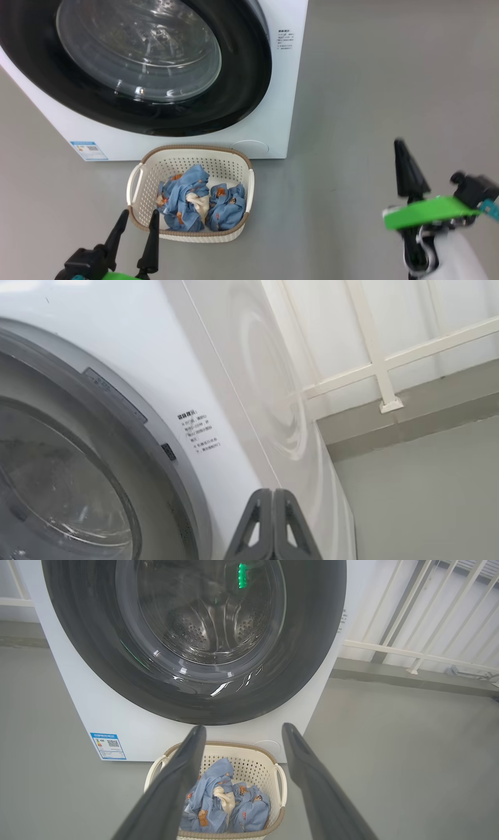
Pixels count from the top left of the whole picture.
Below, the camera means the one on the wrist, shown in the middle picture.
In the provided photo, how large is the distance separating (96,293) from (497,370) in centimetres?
115.5

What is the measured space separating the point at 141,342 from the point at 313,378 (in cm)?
91.9

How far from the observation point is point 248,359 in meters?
0.461

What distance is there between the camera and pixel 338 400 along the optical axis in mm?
1247

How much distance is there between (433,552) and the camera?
0.670m

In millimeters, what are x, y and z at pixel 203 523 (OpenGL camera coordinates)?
(-48, -111, -384)

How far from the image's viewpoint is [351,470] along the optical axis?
1074mm

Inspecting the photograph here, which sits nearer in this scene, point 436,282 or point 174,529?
point 174,529

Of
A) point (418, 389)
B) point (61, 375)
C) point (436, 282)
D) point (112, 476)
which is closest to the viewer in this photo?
point (61, 375)

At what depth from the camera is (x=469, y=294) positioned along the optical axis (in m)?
1.020

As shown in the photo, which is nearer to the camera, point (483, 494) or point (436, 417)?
point (483, 494)

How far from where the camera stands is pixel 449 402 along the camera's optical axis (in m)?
1.043

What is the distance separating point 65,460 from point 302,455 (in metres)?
0.332

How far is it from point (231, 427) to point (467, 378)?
3.401 feet

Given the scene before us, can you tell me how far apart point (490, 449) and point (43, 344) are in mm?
952

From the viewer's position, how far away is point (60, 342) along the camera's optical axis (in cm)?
36.6

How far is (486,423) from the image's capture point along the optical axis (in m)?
0.979

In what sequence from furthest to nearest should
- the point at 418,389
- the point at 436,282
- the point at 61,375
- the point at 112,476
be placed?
the point at 418,389, the point at 436,282, the point at 112,476, the point at 61,375

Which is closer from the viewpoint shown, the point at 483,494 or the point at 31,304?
the point at 31,304

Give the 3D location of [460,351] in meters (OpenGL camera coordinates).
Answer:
(0.685, 0.223, -1.170)

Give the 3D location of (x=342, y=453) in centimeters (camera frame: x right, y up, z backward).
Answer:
(29.3, -10.6, -113.1)

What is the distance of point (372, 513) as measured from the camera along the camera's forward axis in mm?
855

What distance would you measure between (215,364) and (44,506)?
358mm
